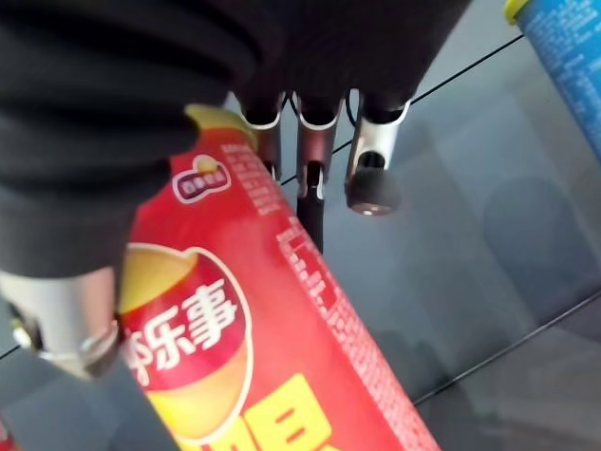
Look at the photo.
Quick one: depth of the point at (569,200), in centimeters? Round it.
26
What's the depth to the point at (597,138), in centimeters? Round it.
14
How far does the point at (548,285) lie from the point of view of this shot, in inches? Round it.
10
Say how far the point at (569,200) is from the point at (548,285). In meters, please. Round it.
0.07
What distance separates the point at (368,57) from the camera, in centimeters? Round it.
7
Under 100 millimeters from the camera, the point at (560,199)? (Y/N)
N
